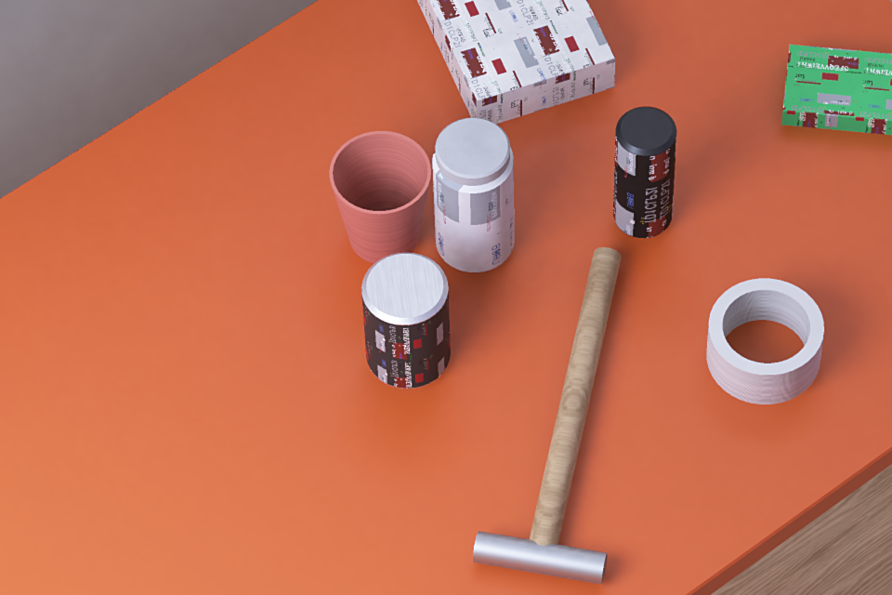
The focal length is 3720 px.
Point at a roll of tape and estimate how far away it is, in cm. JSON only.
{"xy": [770, 308], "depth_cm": 326.0}
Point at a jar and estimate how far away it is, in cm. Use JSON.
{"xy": [474, 195], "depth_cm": 320.4}
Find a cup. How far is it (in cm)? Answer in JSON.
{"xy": [381, 192], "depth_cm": 333.2}
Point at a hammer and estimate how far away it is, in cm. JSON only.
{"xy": [564, 450], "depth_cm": 317.7}
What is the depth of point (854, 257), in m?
3.31
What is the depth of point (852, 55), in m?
3.41
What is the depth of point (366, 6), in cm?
347.8
